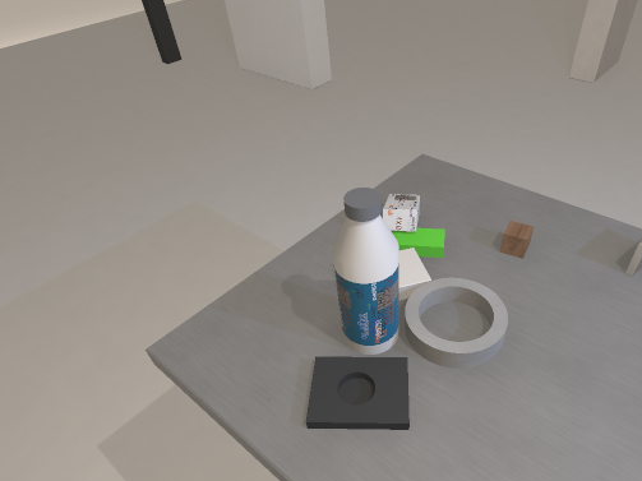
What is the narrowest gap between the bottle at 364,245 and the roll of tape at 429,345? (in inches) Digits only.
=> 0.3
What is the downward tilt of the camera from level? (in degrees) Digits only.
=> 38
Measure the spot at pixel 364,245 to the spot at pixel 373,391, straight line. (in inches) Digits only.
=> 5.7
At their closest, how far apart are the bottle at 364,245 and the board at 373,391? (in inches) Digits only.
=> 0.4
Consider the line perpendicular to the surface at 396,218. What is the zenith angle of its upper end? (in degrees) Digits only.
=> 72
